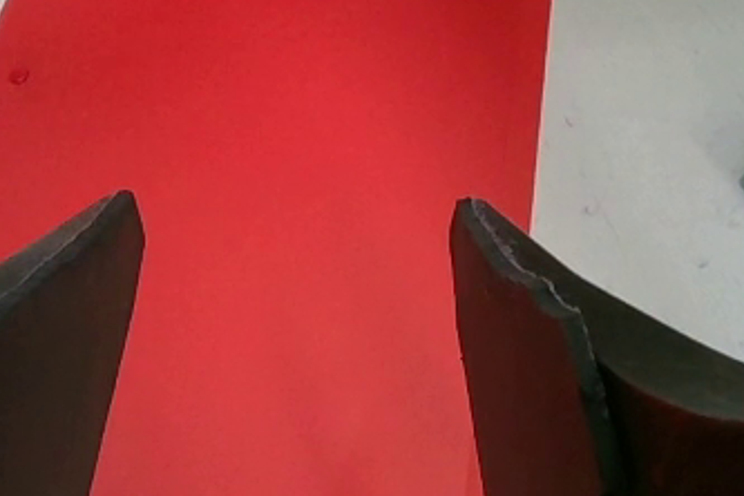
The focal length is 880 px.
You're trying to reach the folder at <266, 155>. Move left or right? left
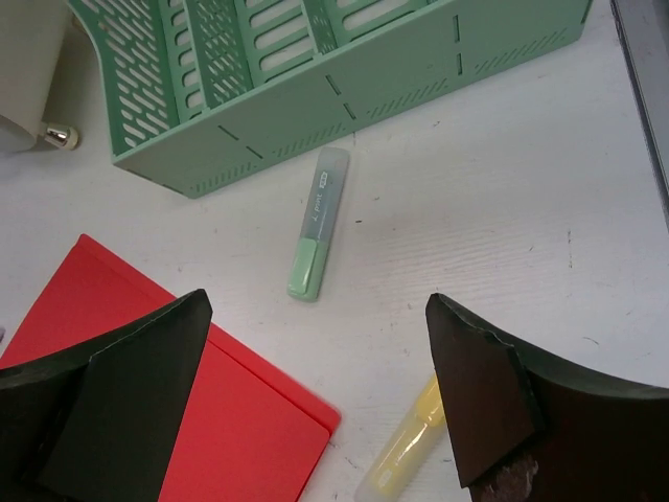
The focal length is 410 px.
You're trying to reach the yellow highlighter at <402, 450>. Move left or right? right
